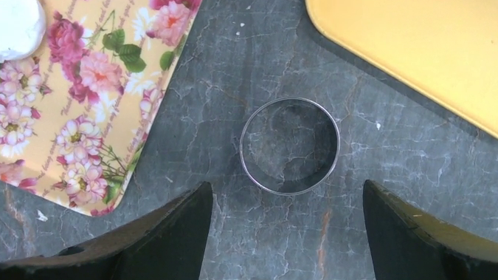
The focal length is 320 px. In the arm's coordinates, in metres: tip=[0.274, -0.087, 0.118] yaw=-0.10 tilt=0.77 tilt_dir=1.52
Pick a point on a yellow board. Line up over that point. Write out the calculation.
Yellow board: at (482, 35)
Where the gripper would land: (293, 157)
Error right in the image ≈ 0.145 m
Error up in the image ≈ 0.093 m
Image right, in the arm's axes = (cos(yaw), sin(yaw)) = (cos(-0.10), sin(-0.10)) = (0.995, -0.100)
Image up, in the arm's axes = (-sin(yaw), cos(yaw)) = (0.100, 0.995)
Move = error right × image right + error up × image up = 0.145 × (0.995, -0.100) + 0.093 × (0.100, 0.995) = (0.154, 0.078) m
Target = tip + move = (0.274, -0.087) + (0.154, 0.078) = (0.428, -0.009) m
Distance to move = √(0.154² + 0.078²) = 0.173 m
Lined up to begin with (within 0.02 m)? 0.173 ≥ 0.02, so no
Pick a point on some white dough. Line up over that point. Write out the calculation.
White dough: at (8, 12)
Where the gripper would land: (293, 157)
Error right in the image ≈ -0.201 m
Error up in the image ≈ 0.107 m
Image right, in the arm's axes = (cos(yaw), sin(yaw)) = (cos(-0.10), sin(-0.10)) = (0.995, -0.100)
Image up, in the arm's axes = (-sin(yaw), cos(yaw)) = (0.100, 0.995)
Move = error right × image right + error up × image up = -0.201 × (0.995, -0.100) + 0.107 × (0.100, 0.995) = (-0.189, 0.127) m
Target = tip + move = (0.274, -0.087) + (-0.189, 0.127) = (0.085, 0.040) m
Distance to move = √((-0.189)² + 0.127²) = 0.228 m
Lined up to begin with (within 0.02 m)? 0.228 ≥ 0.02, so no
